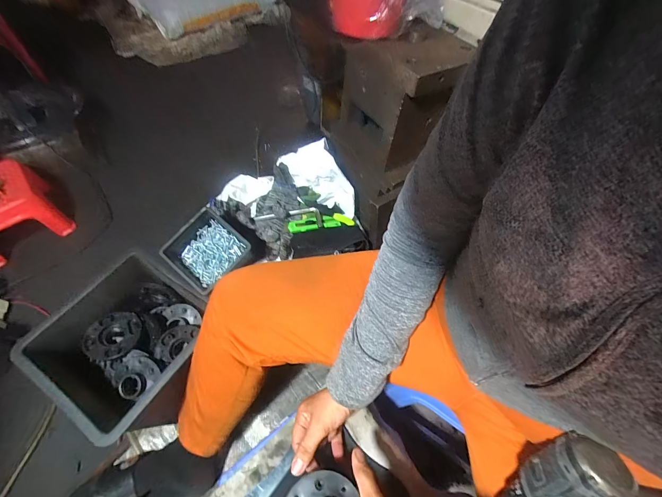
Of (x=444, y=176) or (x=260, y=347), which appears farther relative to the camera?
(x=260, y=347)

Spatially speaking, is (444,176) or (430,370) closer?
(444,176)

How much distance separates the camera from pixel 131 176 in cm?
138.6

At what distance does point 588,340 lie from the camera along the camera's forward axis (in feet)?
0.567

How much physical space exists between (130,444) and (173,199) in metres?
1.230

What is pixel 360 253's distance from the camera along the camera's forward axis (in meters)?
0.474

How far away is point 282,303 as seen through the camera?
0.416 meters

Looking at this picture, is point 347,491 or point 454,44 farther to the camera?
point 454,44

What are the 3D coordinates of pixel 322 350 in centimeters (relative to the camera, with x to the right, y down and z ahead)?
(-1.2, 14.7, 43.0)

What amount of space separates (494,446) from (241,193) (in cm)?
67.2

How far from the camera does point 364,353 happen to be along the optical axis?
14.73 inches

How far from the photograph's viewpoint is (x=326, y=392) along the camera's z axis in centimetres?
39.4

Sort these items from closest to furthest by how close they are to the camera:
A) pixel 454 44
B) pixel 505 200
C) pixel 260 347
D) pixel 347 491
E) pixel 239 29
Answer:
pixel 505 200
pixel 347 491
pixel 260 347
pixel 454 44
pixel 239 29

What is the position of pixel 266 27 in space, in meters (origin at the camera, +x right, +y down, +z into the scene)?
(-0.483, -1.656, 2.231)

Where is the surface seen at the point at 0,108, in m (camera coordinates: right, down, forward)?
(-1.125, -0.478, 1.014)

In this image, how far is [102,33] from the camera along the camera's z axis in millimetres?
1365

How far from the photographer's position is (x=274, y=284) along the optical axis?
1.357ft

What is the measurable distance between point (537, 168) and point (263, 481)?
0.483m

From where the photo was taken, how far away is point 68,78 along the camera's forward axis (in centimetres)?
134.6

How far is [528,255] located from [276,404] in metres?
0.654

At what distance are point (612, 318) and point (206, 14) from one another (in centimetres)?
233.2

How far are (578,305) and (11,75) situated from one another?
160.2cm

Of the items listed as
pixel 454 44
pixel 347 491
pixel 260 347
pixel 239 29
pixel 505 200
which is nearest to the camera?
pixel 505 200
